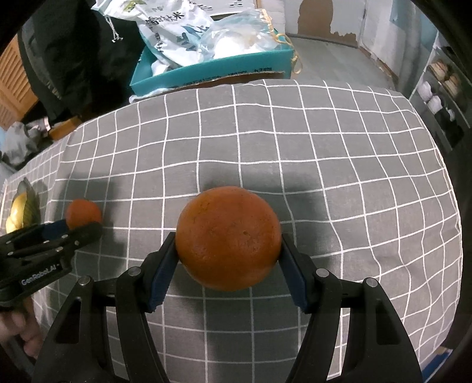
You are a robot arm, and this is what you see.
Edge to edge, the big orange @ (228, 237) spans six centimetres.
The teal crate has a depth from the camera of twenty-nine centimetres.
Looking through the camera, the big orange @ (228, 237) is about nine centimetres away.
